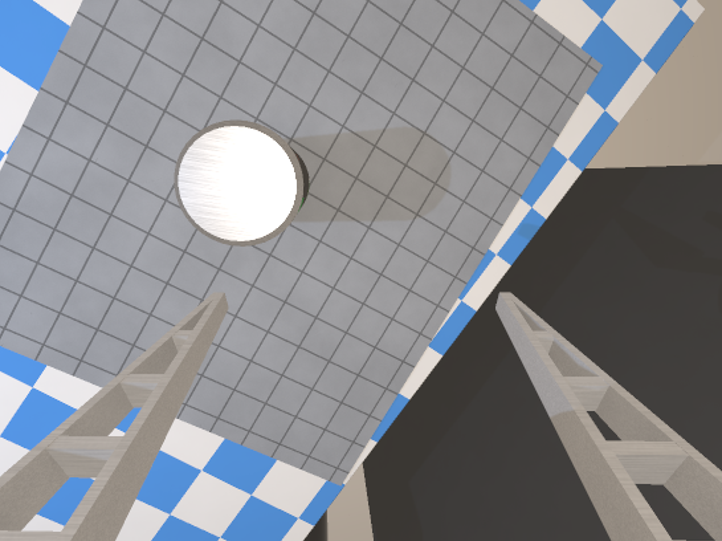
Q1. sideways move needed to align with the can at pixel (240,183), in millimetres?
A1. 70 mm left, roughly.

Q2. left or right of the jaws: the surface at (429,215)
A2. Hmm, right.

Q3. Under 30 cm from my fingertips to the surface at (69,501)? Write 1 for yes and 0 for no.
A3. 0

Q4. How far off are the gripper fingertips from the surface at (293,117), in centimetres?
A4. Something like 21.2 cm.

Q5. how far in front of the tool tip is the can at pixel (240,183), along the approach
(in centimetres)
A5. Still 7.5 cm.

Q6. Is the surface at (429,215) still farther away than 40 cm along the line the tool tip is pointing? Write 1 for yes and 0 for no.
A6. 0

